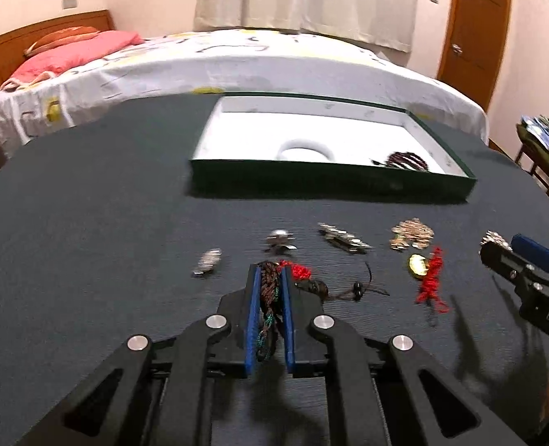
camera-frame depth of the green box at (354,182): 9.1 in
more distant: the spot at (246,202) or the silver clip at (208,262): the spot at (246,202)
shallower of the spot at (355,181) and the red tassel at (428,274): the red tassel at (428,274)
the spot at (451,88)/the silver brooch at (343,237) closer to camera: the silver brooch at (343,237)
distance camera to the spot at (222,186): 9.1 in
